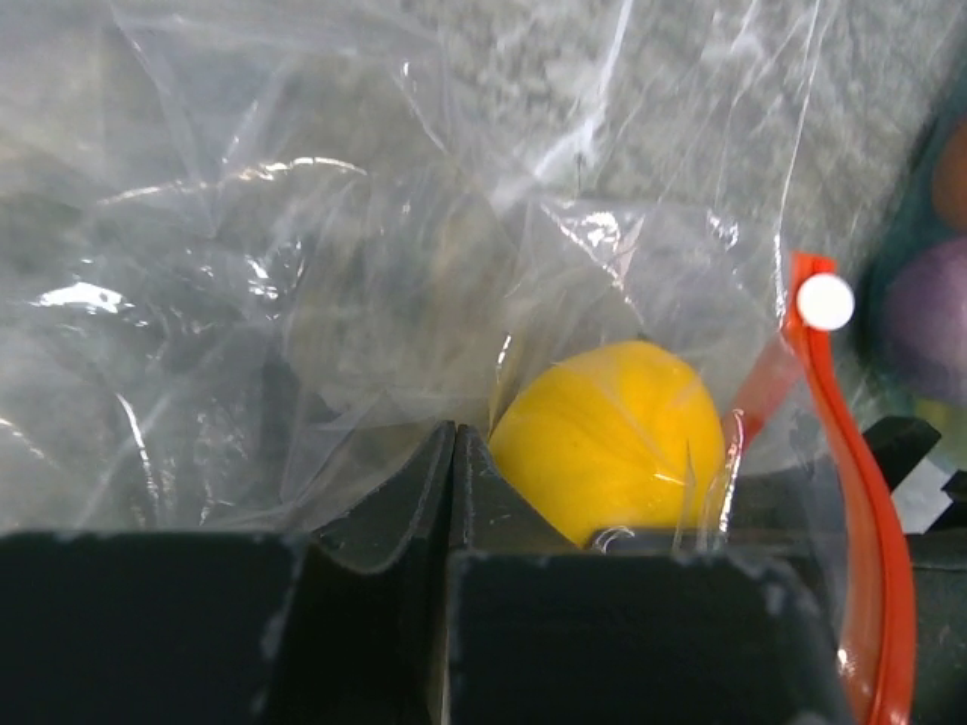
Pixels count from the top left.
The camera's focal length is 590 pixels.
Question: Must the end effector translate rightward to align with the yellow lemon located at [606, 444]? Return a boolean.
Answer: True

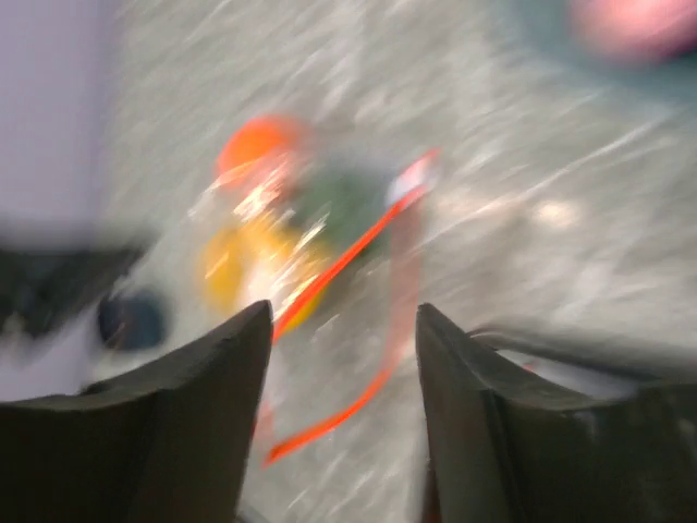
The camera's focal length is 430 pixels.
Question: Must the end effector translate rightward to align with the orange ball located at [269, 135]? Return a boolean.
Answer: False

